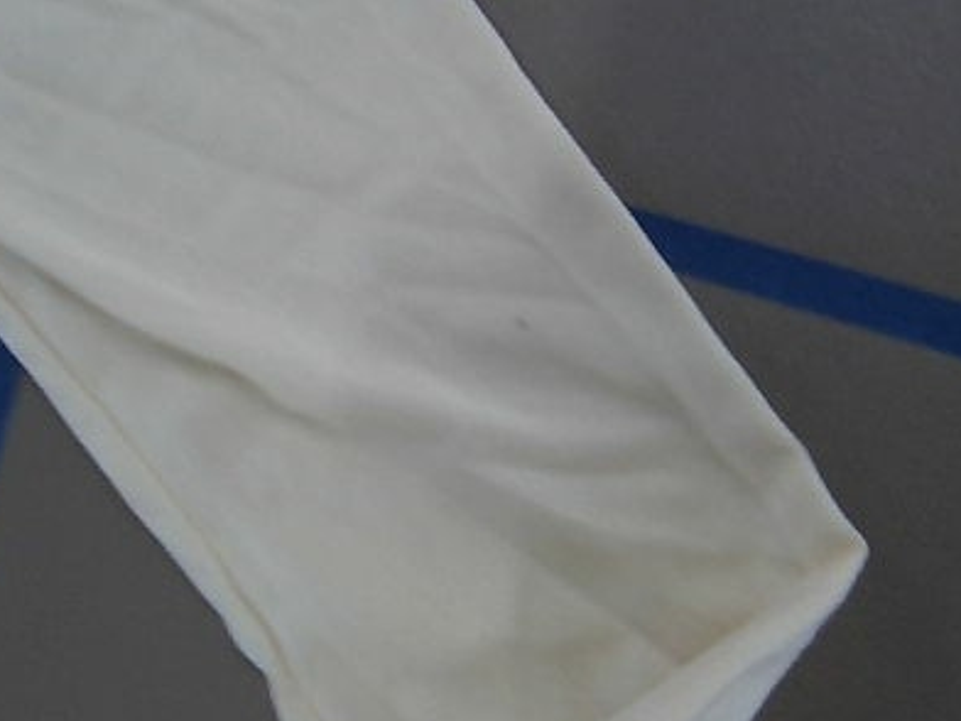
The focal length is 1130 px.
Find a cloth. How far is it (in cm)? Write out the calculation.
Location: (121, 13)
Edges: (56, 404), (514, 61)
Apparent size = √((514 - 56)² + (404 - 61)²) = 572 px
Real size ≈ 12.1 cm
Distance from the camera = focal length × real size / apparent size = 1130 × 12.1 / 572 = 23.9 cm
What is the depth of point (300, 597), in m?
0.232
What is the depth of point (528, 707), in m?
0.220
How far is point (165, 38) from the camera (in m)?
0.241
